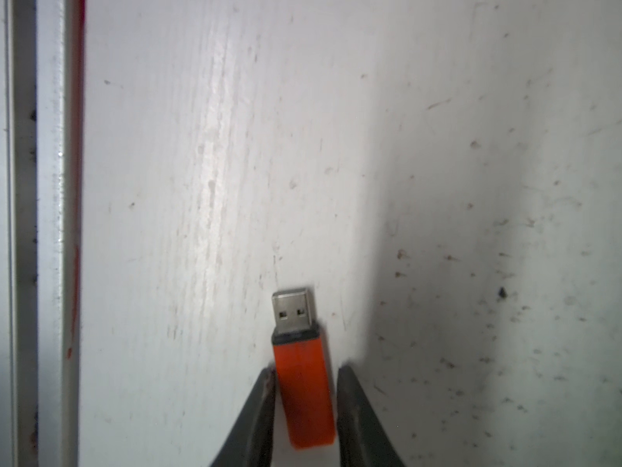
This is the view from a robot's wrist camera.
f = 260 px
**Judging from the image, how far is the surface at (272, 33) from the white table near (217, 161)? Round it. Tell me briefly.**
Roughly 4 cm.

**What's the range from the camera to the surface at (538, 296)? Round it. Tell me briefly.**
Close to 10 cm.

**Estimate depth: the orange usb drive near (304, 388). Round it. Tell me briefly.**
Somewhere near 9 cm.

